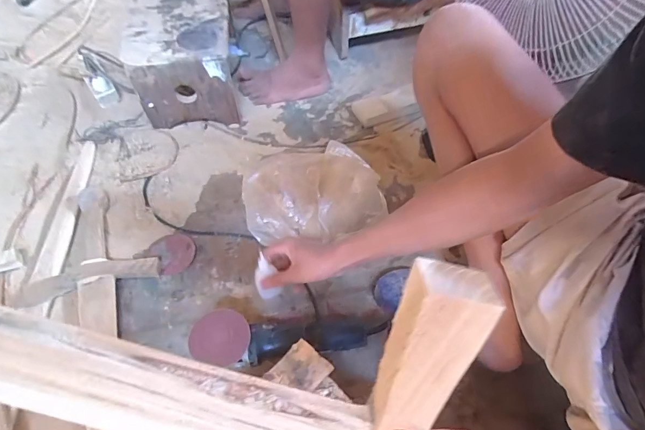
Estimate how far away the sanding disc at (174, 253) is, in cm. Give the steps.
Edges: (159, 269), (196, 248)
True size ~ 9.1 cm
Size in the image = sqrt((196 - 159)**2 + (269 - 248)**2) = 43 px
Focal length ~ 370 px
Depth = focal length * true size / size in the image = 370 * 9.1 / 43 = 78.3 cm
